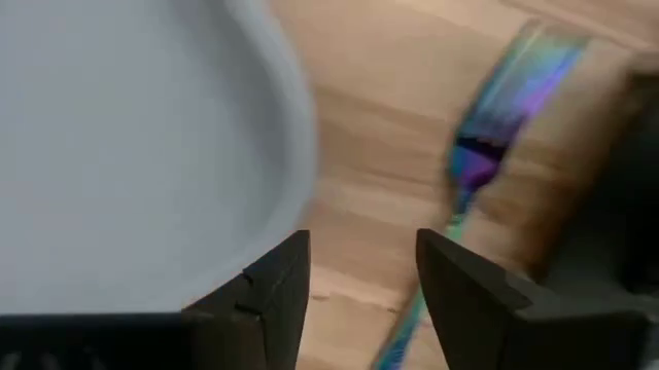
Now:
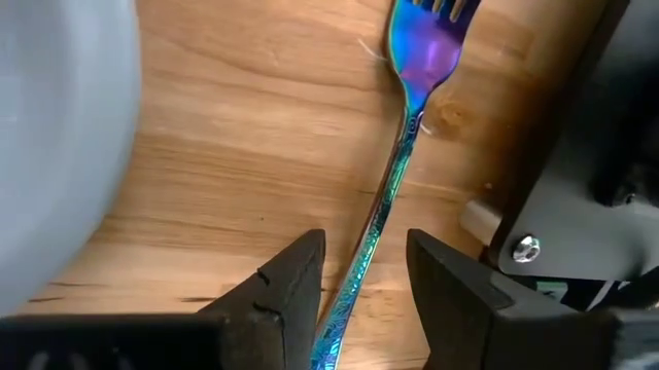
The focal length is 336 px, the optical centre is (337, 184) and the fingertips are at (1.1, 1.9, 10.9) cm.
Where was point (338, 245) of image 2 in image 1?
[407, 281]
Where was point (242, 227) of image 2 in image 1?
[350, 257]
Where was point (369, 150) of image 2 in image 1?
[435, 221]
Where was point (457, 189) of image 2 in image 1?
[503, 257]
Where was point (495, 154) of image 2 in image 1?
[533, 235]
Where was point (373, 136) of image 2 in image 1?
[437, 212]
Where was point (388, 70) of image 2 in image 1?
[448, 173]
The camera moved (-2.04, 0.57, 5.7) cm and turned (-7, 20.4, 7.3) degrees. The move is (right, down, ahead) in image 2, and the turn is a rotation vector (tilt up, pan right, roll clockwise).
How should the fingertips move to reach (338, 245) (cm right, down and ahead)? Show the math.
Same point in image 1: (407, 281)
Lens distortion: small
With the camera's turn undone = (407, 281) rotated by (7, -20.4, -7.3) degrees = (295, 235)
Shift in x = 295 − 338 = -43 px
Pixels from centre = 295 − 337 = -42 px
Depth = (focal length × move right − pixels from centre × move ahead) ÷ shift = (336 × (-2.04) − (-42) × 5.7) ÷ (-43) = (-685.44 − (-239.4)) ÷ (-43) = -446.04 ÷ (-43) = 10.4 cm
Right of the camera = (x − centre x) × depth ÷ focal length = (338 − 337) × 10.4 ÷ 336 = 0.0 cm
Down from the camera = (y − centre y) × depth ÷ focal length = (245 − 184) × 10.4 ÷ 336 = 1.9 cm
Offset = (right, down, depth) − fingertips = (0.0, 1.9, 10.4) − (1.1, 1.9, 10.9) = (-1.1, 0.0, -0.5) cm
Between the fingers? yes
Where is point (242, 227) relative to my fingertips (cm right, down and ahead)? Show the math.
Same point in image 1: (350, 257)
Lens distortion: small
With the camera's turn undone = (350, 257) rotated by (7, -20.4, -7.3) degrees = (235, 223)
Shift in x = 235 − 242 = -7 px, too small to triangulate
Depth by eye ≈ 9.6 cm
Right of the camera = (x − centre x) × depth ÷ focal length = (242 − 337) × 9.6 ÷ 336 = -2.7 cm
Down from the camera = (y − centre y) × depth ÷ focal length = (227 − 184) × 9.6 ÷ 336 = 1.2 cm
Offset = (right, down, depth) − fingertips = (-2.7, 1.2, 9.6) − (1.1, 1.9, 10.9) = (-3.8, -0.7, -1.3) cm
Between the fingers? maybe
